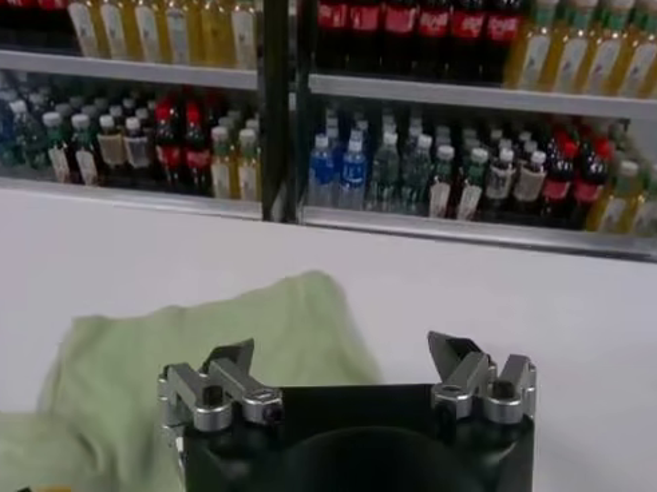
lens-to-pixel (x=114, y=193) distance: 112.5 centimeters
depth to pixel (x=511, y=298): 30.9 centimeters
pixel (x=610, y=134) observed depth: 113.7 centimeters
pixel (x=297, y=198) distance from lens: 109.2 centimeters
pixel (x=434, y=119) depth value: 119.1 centimeters
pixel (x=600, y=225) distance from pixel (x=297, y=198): 73.8 centimeters
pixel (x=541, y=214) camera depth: 108.7 centimeters
